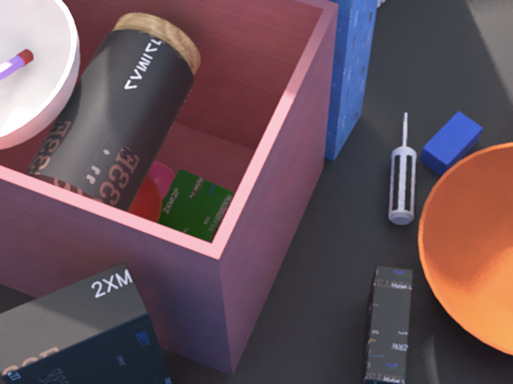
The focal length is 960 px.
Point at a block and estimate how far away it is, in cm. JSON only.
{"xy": [450, 143], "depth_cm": 81.5}
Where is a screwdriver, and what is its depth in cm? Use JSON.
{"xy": [402, 182], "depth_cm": 79.8}
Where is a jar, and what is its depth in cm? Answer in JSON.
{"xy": [119, 112], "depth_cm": 64.5}
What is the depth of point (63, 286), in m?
0.718
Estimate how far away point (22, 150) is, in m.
0.840
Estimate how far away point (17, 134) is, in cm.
63.4
